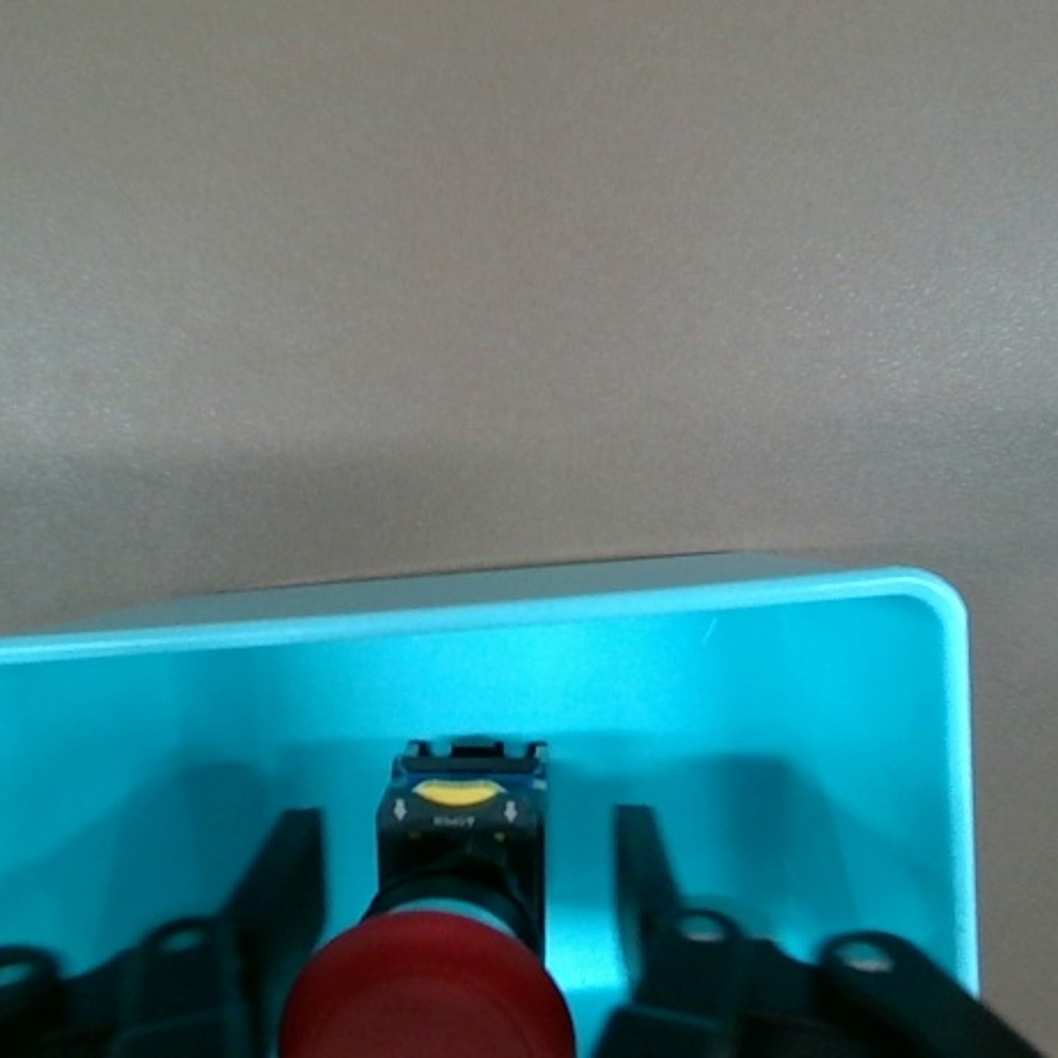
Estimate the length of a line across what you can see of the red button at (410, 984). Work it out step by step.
True size ≈ 3.3 cm
Edges: (294, 984), (555, 984)
Apparent size = 555 − 294 = 261 px
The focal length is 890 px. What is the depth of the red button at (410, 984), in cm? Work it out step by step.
Distance from the camera = focal length × true size / apparent size = 890 × 3.3 / 261 = 11.3 cm
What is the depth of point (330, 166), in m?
0.177
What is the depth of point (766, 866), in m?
0.185
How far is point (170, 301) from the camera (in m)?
0.181
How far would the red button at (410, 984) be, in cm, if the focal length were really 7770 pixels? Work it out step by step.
Distance from the camera = focal length × true size / apparent size = 7770 × 3.3 / 261 = 98.2 cm
